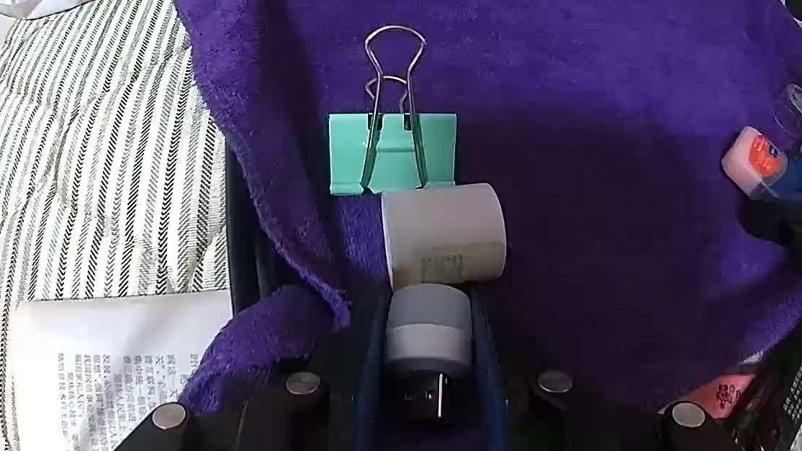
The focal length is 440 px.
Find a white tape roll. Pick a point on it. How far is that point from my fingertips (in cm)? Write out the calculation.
Where the fingertips would meet: pixel (425, 301), depth ≈ 13.1 cm
White tape roll: pixel (442, 233), depth ≈ 11.4 cm
Forward = object depth - fingertip depth = 11.4 - 13.1 = -1.7 cm
Right of the fingertips ≈ 0.4 cm
Down from the fingertips ≈ -2.3 cm
Straight-line distance = √(forward² + right² + down²) = √((-1.7)² + 0.4² + (-2.3)²) = 2.9 cm
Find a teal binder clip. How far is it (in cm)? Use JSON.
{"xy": [379, 152], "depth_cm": 14.0}
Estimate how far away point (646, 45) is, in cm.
20.7
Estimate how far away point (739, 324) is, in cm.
13.4
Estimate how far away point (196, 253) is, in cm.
13.7
